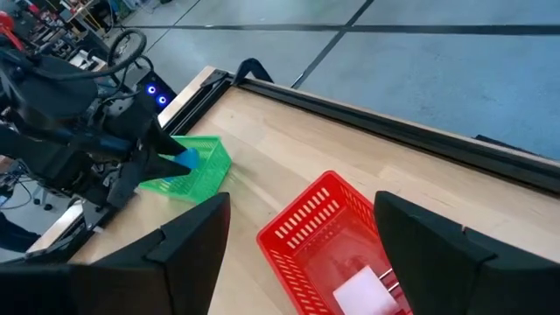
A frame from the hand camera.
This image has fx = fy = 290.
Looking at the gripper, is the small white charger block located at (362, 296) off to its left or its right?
right
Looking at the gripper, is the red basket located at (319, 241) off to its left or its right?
right
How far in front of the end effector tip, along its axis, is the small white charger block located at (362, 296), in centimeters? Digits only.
9.6
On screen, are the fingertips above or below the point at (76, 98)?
below
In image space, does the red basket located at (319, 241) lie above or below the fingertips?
below
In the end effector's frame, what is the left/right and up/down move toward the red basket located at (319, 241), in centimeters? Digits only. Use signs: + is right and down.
3.6, 15.3
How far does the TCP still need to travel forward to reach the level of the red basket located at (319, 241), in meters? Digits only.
0.178
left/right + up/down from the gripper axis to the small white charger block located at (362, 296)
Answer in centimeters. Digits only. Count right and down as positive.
6.3, 14.9
